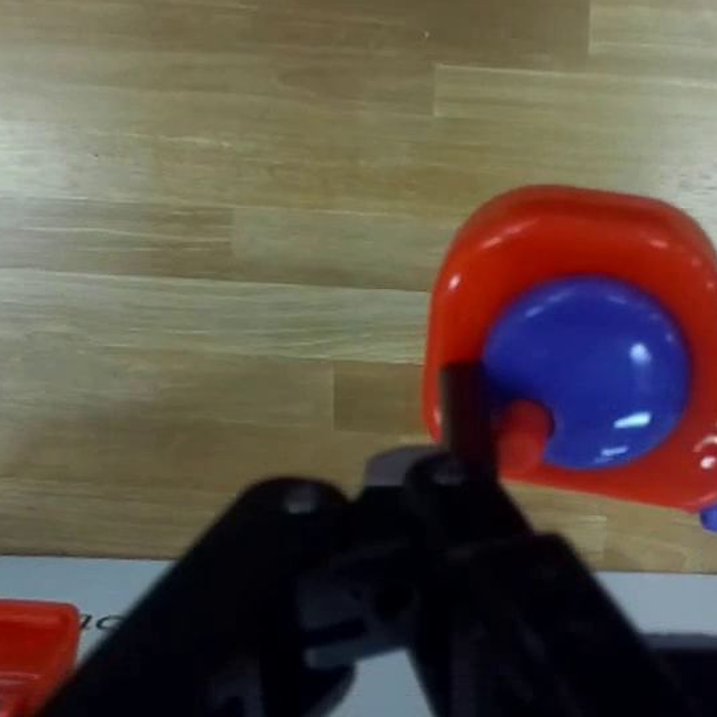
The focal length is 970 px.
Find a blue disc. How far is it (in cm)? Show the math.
Pixel: (586, 354)
Edges: (527, 291), (656, 445)
Size in the image = √((656 - 527)² + (445 - 291)²) = 201 px
Actual size ≈ 3.3 cm
Distance from the camera = focal length × actual size / size in the image = 970 × 3.3 / 201 = 15.9 cm
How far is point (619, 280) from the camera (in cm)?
15.8
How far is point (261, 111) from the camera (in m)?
0.344
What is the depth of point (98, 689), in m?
0.088
